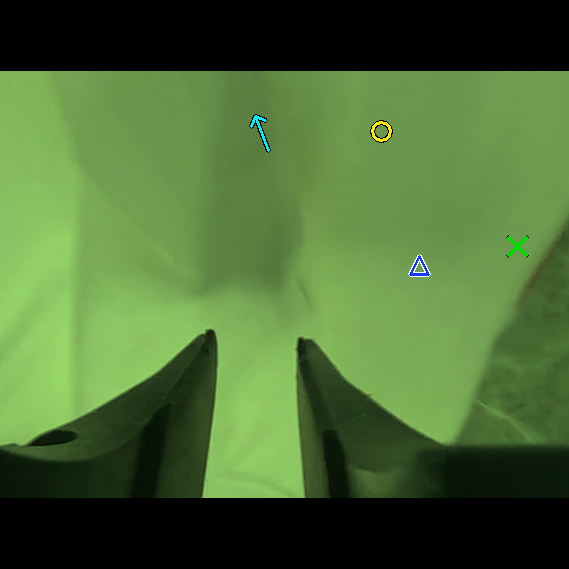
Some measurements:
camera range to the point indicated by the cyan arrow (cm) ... 17.4
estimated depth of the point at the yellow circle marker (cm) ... 17.7
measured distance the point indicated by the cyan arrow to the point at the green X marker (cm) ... 11.4
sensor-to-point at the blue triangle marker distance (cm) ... 20.4
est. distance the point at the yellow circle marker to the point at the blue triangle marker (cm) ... 5.7
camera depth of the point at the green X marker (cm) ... 20.0
